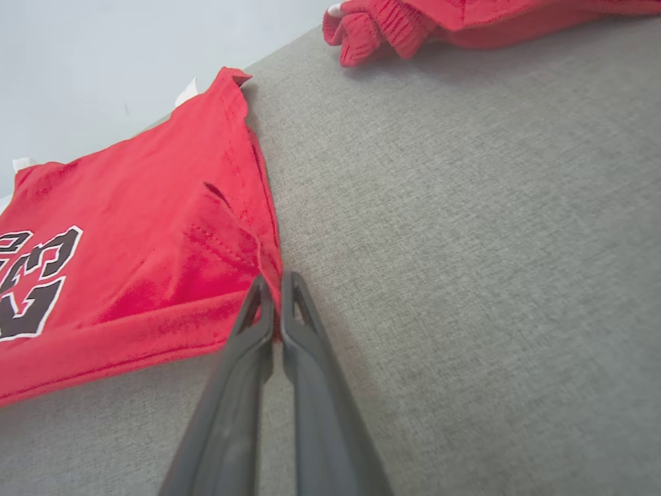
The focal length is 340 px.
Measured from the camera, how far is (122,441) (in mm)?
123

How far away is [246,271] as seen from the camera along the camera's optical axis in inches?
5.34

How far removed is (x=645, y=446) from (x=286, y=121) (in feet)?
0.74

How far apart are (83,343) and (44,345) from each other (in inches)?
0.73

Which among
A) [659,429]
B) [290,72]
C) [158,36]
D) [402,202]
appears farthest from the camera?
[158,36]

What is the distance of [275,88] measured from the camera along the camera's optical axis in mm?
277

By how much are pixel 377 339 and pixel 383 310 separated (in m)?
0.01

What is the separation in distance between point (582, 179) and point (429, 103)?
0.09 metres

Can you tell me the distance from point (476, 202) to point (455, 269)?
32 millimetres

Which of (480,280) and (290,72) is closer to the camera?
(480,280)

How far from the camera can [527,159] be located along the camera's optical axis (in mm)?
148

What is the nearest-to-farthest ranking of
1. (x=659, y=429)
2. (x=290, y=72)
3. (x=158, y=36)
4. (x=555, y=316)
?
(x=659, y=429), (x=555, y=316), (x=290, y=72), (x=158, y=36)

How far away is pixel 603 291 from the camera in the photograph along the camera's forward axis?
10.9 centimetres

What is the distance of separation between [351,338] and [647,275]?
0.299ft

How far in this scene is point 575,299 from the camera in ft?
0.36

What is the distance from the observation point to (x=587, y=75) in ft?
0.55

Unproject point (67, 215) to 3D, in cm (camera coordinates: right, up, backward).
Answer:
(-21.2, 2.7, -25.0)

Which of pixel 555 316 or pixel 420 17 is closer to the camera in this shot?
pixel 555 316

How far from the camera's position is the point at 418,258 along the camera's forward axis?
134 mm

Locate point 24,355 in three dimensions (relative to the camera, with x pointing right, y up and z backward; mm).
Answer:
(-126, -44, -120)

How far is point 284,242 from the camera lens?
16.0 cm

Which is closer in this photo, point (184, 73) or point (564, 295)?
point (564, 295)

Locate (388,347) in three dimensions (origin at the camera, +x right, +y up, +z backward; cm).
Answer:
(2.0, -3.4, -11.7)
